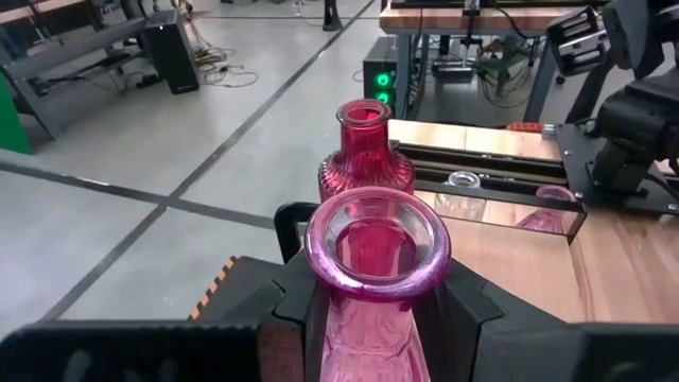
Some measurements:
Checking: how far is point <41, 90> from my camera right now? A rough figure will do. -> 2.7 meters.
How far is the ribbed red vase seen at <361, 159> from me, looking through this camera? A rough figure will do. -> 0.2 meters.
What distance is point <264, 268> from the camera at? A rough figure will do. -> 1.5 meters.
